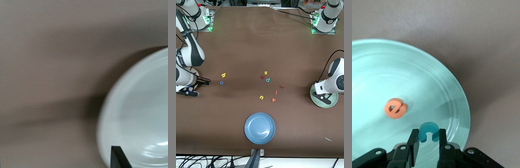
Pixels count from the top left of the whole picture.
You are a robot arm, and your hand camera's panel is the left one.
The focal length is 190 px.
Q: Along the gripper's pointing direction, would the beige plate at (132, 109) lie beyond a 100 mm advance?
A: no
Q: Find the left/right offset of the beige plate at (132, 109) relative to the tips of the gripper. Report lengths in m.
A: 0.090 m to the right, roughly.
